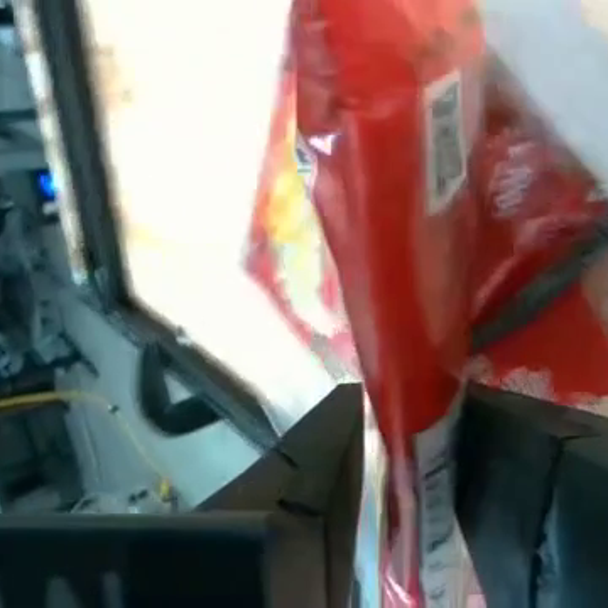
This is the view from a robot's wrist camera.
Prompt: My camera shows the red bag located at [399, 220]; should I move up or down in this frame to point straight at it? Tell me briefly.
Response: Up, in its own frame.

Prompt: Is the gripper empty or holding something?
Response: The gripper is holding something.

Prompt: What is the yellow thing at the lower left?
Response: It looks like a yellow cable.

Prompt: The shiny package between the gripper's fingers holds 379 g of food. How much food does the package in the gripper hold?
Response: It holds 379 g of food.

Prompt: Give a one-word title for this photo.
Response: Grasp

